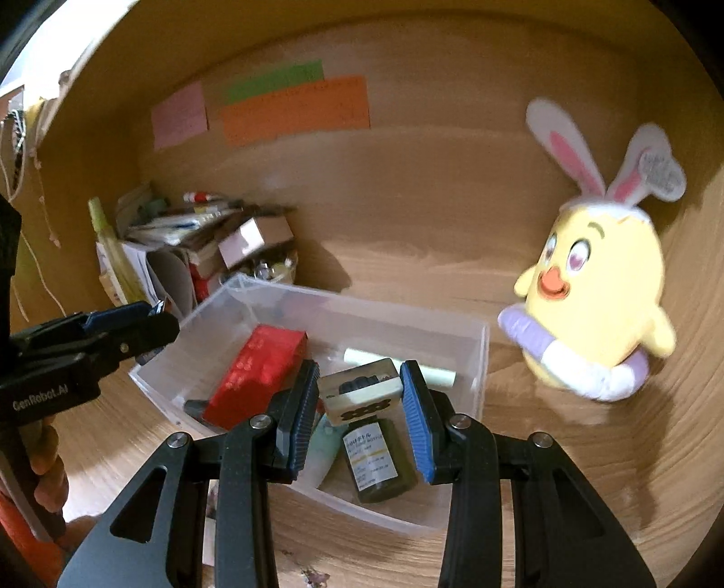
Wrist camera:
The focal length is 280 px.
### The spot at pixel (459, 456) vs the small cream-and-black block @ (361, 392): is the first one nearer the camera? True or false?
true

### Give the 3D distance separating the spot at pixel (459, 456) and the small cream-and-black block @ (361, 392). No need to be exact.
6 centimetres

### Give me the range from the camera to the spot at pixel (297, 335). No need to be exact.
28 centimetres

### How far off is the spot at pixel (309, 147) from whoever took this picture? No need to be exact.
30 centimetres

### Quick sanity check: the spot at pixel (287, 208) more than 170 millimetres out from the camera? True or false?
true

